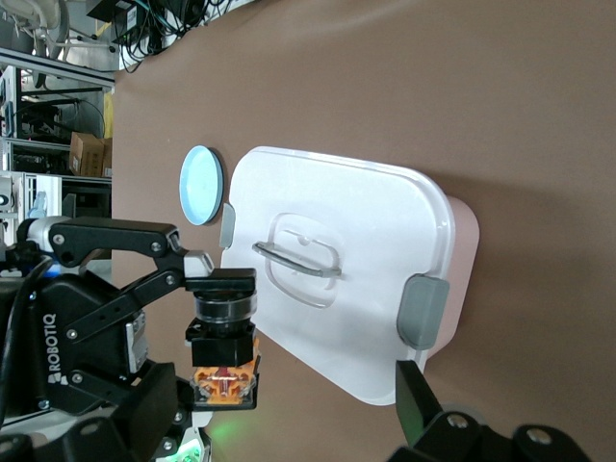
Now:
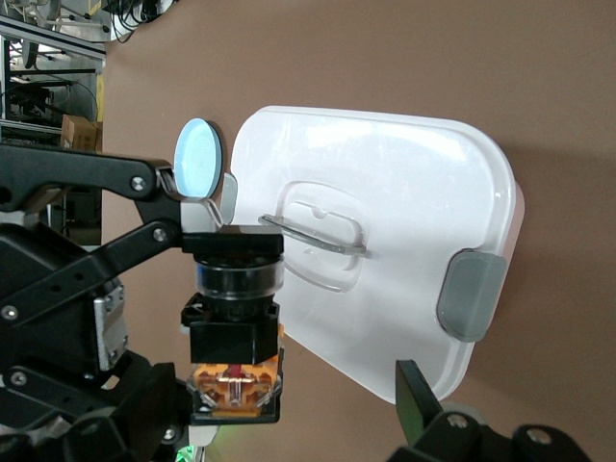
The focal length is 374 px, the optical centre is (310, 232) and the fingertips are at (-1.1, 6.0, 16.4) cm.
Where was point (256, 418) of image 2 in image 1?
[239, 405]
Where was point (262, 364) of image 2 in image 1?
[242, 367]
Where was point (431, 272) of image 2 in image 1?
[392, 293]
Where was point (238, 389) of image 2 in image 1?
[225, 384]
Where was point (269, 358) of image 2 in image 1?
[247, 362]
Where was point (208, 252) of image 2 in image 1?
[203, 290]
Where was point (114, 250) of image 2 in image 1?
[139, 291]
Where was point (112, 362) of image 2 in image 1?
[138, 367]
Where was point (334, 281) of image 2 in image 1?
[317, 299]
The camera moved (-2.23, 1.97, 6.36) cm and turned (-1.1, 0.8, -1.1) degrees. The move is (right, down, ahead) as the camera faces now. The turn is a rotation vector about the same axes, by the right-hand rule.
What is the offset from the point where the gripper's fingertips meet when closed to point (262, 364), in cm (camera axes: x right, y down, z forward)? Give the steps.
Match in image 1: (242, 367)
Lens distortion: small, but there's too little parallax to triangulate reliably
Depth by eye ≈ 14.4 cm
Right of the camera = (x - centre x) × depth / focal length = (262 - 310) × 14.4 / 374 = -1.8 cm
Down from the camera = (y - centre y) × depth / focal length = (364 - 232) × 14.4 / 374 = 5.1 cm
Offset = (right, down, depth) - fingertips = (-1.8, 5.1, 14.4) - (-1.1, 6.0, 16.4) = (-0.7, -0.9, -2.0) cm
Between the fingers? maybe
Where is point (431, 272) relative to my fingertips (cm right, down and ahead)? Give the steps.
Match in image 1: (392, 293)
Lens distortion: small
With the camera's turn undone = (392, 293) rotated by (1.1, -0.8, 1.1) degrees = (385, 287)
Parallax in x = 385 - 431 = -46 px
Pixels from centre = 385 - 310 = 75 px
Depth = (focal length × move right - pixels from centre × move ahead) / parallax = (374 × (-2.23) - 75 × 6.36) / (-46) = (-834.02 - 477) / (-46) = -1311.02 / (-46) = 28.5 cm
Right of the camera = (x - centre x) × depth / focal length = (431 - 310) × 28.5 / 374 = 9.2 cm
Down from the camera = (y - centre y) × depth / focal length = (272 - 232) × 28.5 / 374 = 3.0 cm
Offset = (right, down, depth) - fingertips = (9.2, 3.0, 28.5) - (-1.1, 6.0, 16.4) = (10.3, -3.0, 12.1) cm
Between the fingers? no
